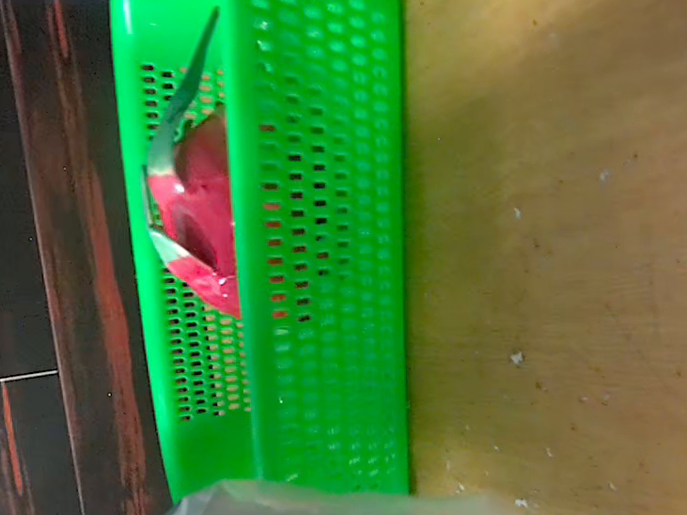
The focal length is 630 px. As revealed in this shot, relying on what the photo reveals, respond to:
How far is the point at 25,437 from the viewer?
74.9 centimetres

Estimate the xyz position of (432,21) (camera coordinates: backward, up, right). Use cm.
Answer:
(-30.2, 9.8, 4.3)

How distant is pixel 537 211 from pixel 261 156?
0.373ft

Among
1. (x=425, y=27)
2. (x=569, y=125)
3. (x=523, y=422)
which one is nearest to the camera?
(x=569, y=125)

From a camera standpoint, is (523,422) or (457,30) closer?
(523,422)

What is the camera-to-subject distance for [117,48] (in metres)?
0.481

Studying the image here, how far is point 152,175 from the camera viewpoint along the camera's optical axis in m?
0.374

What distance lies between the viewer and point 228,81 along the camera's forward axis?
10.07 inches

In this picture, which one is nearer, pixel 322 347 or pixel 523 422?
pixel 523 422

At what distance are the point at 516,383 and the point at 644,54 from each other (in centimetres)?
12.7

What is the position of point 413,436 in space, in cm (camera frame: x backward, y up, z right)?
(-33.9, -9.3, 4.0)

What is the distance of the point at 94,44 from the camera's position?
82.8 cm

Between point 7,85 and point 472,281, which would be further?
point 7,85

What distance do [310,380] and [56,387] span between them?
0.579 metres

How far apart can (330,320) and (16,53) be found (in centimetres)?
65.1

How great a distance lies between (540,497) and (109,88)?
2.415 feet

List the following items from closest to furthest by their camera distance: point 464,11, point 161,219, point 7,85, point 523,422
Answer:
point 523,422 < point 464,11 < point 161,219 < point 7,85

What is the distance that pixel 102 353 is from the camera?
2.600ft

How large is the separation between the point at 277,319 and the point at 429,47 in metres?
0.136

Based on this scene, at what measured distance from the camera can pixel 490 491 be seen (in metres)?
0.279

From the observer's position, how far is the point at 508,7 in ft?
0.835

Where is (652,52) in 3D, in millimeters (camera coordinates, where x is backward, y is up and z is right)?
(-194, 58, 97)

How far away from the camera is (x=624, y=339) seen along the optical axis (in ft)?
0.676
